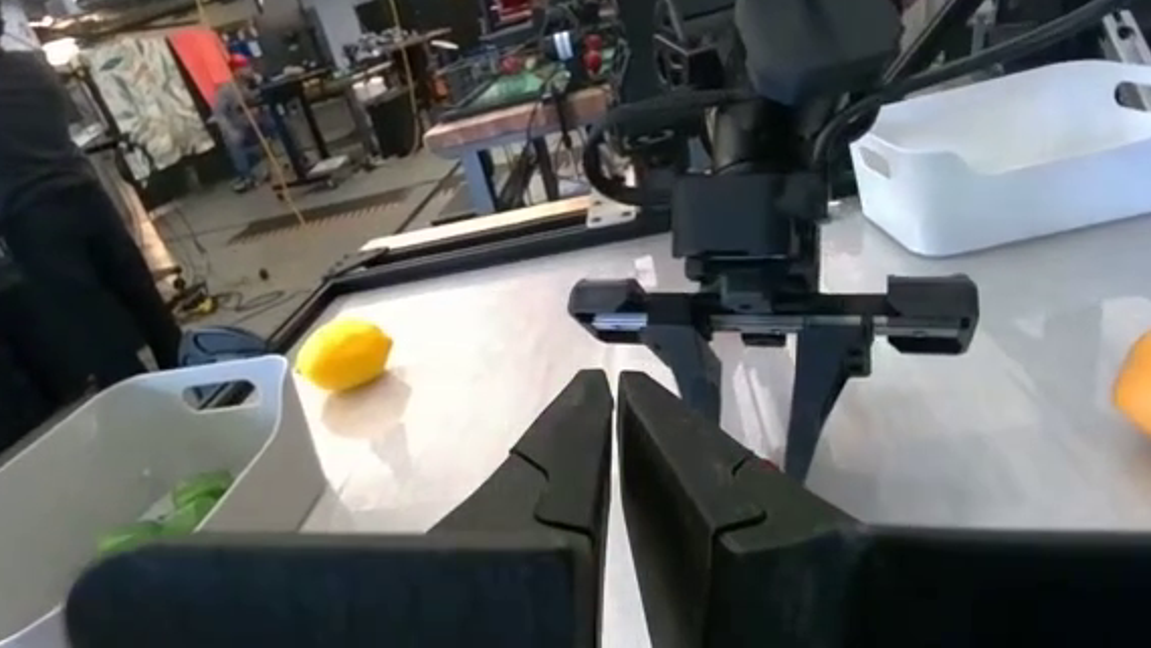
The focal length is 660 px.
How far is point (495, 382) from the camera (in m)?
0.46
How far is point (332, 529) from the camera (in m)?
0.36
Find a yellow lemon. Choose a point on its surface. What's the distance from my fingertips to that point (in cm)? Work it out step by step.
Where the fingertips would meet: at (618, 404), depth ≈ 11.0 cm
Yellow lemon: at (344, 352), depth ≈ 48.4 cm
Forward = object depth - fingertip depth = 48.4 - 11.0 = 37.4 cm
Right of the fingertips ≈ -16.8 cm
Down from the fingertips ≈ 2.7 cm
Distance = √(forward² + right² + down²) = √(37.4² + (-16.8)² + 2.7²) = 41.1 cm
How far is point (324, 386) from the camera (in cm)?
49.0
